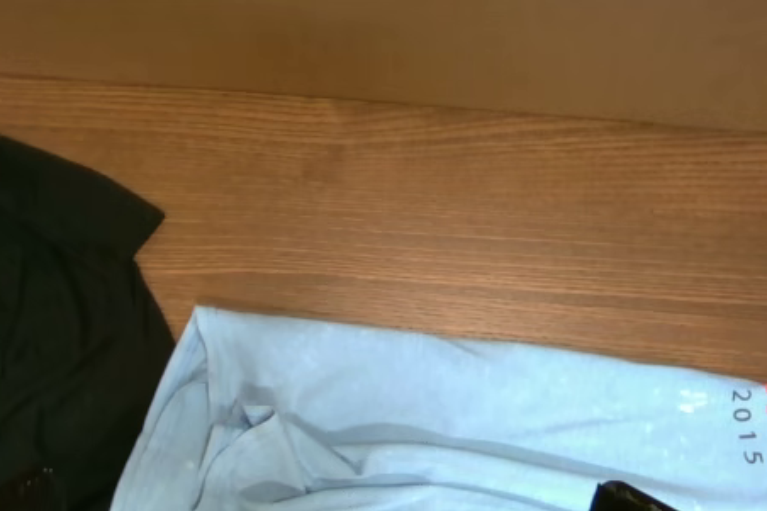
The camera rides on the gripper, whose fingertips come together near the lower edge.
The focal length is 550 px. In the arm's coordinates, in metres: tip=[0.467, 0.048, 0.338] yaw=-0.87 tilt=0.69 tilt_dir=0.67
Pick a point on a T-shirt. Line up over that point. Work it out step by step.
T-shirt: at (370, 464)
Going straight down, the gripper lands at: (316, 452)
Offset right in the image ≈ 0.042 m
Offset up in the image ≈ -0.008 m
Image right, in the arm's axes = (cos(yaw), sin(yaw)) = (cos(-0.87), sin(-0.87)) = (0.645, -0.764)
Image up, in the arm's axes = (-sin(yaw), cos(yaw)) = (0.764, 0.645)
Move = offset right × image right + offset up × image up = 0.042 × (0.645, -0.764) + (-0.008) × (0.764, 0.645) = (0.021, -0.037) m
New position = tip + move = (0.467, 0.048) + (0.021, -0.037) = (0.488, 0.011) m
Length of the move = √(0.021² + (-0.037)²) = 0.043 m
Already lined up (within 0.02 m)? 0.043 ≥ 0.02, so no
